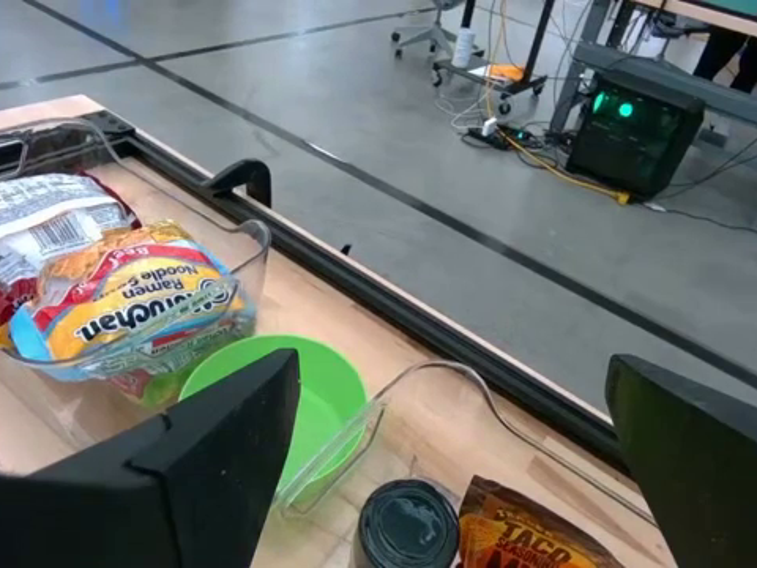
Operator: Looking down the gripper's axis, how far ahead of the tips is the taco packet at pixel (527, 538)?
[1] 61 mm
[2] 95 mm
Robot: [2] 95 mm
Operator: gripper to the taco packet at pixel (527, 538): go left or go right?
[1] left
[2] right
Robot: [2] right
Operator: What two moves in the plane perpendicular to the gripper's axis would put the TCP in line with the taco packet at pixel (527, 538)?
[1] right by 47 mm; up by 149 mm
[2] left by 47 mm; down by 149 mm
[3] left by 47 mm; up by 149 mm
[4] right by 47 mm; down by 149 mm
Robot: [4] right by 47 mm; down by 149 mm
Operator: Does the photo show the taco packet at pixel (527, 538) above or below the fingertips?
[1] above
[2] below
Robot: [2] below
